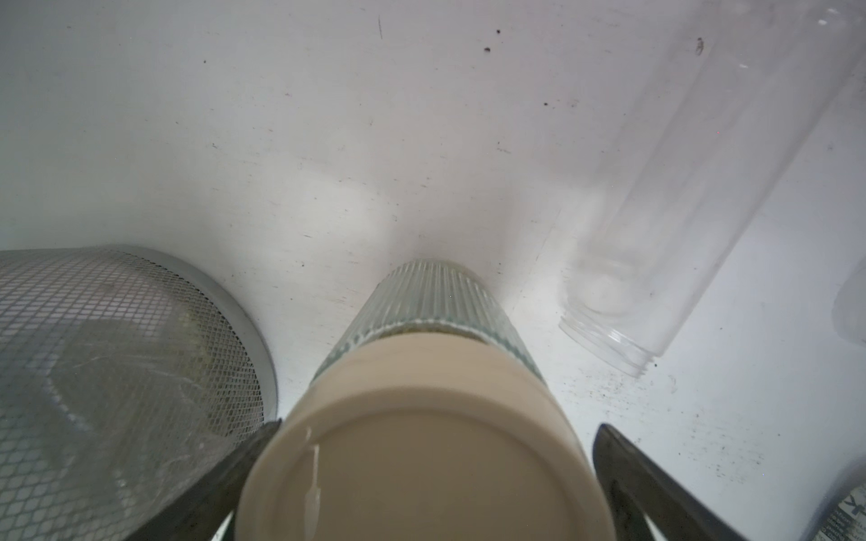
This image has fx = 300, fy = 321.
the lined bin located at x=117, y=350 relative offset (hand frame) (cm; use signs: + is right and up and forward) = (-14, 0, 4)
